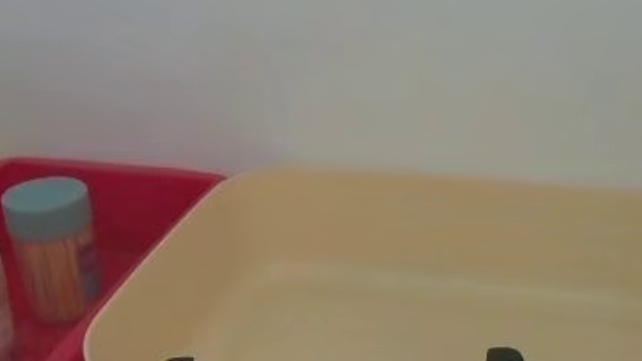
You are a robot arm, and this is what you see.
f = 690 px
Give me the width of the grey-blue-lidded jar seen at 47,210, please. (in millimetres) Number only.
41
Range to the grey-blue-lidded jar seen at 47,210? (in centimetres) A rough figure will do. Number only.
37
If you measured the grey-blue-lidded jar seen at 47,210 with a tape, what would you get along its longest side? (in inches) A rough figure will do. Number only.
3
